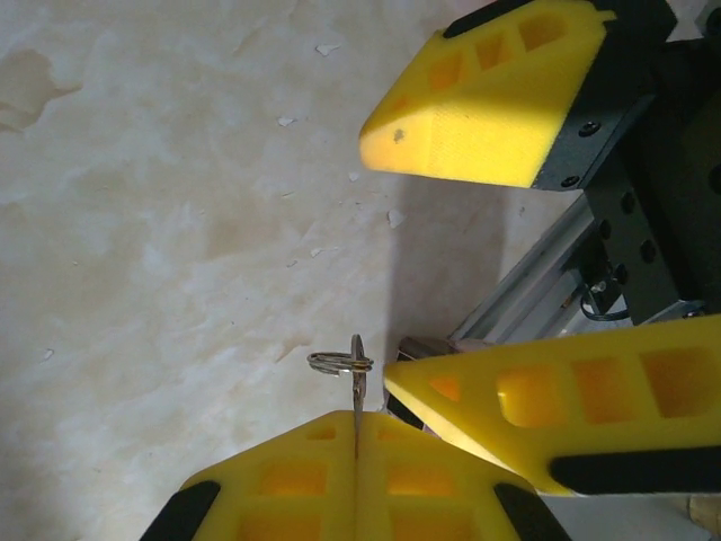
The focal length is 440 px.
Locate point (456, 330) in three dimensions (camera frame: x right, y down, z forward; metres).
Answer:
(0.078, 0.047, 0.344)

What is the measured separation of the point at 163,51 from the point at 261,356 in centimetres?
18.0

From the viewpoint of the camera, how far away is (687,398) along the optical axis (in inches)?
2.73

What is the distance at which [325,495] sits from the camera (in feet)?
0.199

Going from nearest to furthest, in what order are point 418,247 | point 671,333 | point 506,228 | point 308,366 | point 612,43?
1. point 671,333
2. point 612,43
3. point 308,366
4. point 418,247
5. point 506,228

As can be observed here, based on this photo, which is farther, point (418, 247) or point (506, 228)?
point (506, 228)

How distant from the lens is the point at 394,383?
91 mm

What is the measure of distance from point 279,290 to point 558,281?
0.838 feet

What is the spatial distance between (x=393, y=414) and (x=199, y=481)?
0.848ft

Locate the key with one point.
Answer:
(356,389)

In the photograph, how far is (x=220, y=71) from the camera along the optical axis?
24.5cm

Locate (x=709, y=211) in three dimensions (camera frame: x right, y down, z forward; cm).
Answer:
(7.9, -1.3, 9.8)

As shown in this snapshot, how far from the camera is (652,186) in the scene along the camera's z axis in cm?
11.6

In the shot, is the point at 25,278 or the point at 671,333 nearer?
the point at 671,333

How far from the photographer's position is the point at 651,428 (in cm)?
6.8

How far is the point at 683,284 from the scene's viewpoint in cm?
10.6

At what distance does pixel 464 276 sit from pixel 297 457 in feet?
0.944

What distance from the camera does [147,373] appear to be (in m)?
0.246
